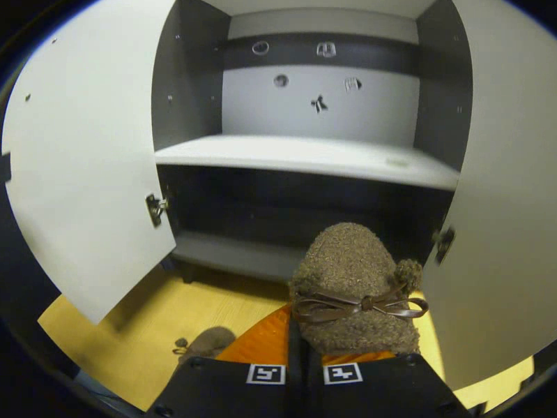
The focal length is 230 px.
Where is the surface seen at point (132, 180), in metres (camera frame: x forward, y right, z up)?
(0.288, -0.229, 0.049)

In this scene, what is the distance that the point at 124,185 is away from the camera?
27.4cm

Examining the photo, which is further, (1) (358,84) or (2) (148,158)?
(1) (358,84)

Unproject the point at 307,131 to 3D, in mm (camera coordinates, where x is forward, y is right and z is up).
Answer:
(500, 65, 211)

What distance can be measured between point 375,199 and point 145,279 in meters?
0.638

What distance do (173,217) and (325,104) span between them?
1.423 ft

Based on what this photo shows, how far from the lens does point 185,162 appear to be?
316mm

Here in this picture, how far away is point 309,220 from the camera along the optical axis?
0.506 metres

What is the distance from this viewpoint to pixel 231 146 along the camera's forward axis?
1.236 ft

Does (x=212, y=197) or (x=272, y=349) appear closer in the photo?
(x=272, y=349)

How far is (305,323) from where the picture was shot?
0.107 meters

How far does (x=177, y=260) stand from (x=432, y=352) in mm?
582

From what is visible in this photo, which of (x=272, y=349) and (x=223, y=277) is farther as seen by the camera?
(x=223, y=277)

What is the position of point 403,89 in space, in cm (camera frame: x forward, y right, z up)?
(38.2, 28.0, 31.6)

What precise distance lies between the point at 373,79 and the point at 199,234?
1.824 feet

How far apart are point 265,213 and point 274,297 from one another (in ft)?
0.744

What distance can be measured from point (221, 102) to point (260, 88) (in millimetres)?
112

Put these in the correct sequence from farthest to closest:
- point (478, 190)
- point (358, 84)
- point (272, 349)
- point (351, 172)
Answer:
point (358, 84), point (351, 172), point (478, 190), point (272, 349)

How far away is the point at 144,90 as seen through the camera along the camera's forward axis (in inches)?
10.10

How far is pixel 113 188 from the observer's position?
0.831ft

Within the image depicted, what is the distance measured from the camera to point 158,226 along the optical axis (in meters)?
0.360

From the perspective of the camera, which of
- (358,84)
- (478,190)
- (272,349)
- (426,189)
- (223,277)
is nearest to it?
(272,349)

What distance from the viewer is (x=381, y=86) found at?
0.395 meters
